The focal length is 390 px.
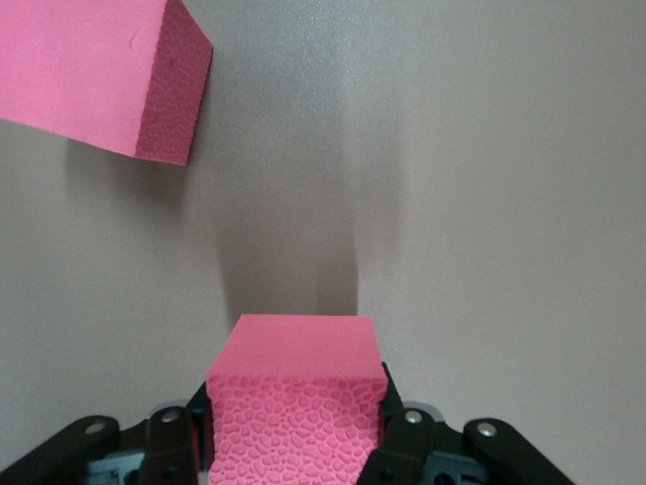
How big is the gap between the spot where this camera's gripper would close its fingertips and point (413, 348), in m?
0.076

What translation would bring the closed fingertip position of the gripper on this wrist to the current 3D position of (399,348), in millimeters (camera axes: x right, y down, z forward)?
(50, -7, 49)

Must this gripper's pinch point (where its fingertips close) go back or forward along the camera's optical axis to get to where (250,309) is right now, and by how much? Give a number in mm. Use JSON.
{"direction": "forward", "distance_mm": 42}

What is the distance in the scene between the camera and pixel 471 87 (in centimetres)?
19.4

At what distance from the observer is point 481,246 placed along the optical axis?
20.6 cm

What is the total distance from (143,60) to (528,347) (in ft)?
0.744

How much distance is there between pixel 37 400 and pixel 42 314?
0.049 metres

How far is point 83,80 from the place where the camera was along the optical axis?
0.426ft

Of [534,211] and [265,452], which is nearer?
[265,452]

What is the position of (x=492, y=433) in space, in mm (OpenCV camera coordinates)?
(45, 50, 104)

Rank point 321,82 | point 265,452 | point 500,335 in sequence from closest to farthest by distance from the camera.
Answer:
point 265,452 < point 321,82 < point 500,335

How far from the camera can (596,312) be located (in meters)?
0.214

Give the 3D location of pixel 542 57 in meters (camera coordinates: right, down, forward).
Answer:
(0.108, -0.094, 0.193)

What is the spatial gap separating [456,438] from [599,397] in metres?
0.164

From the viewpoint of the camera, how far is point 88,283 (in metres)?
0.200

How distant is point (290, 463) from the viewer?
0.125 meters

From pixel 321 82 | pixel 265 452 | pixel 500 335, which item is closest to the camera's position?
pixel 265 452

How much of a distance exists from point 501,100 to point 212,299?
179 mm

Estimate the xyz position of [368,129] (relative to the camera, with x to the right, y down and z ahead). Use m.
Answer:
(0.021, -0.058, 0.195)

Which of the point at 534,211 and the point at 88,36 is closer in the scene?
the point at 88,36

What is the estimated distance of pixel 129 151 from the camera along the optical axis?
5.30 inches

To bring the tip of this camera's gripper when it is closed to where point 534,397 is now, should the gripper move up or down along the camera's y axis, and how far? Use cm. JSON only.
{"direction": "down", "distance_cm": 2.3}

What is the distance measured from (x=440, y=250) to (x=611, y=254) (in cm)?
9.4

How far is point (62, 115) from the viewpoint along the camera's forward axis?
0.433 ft

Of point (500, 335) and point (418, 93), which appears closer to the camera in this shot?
point (418, 93)

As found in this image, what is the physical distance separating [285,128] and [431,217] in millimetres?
87

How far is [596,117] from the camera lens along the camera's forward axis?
0.199 m
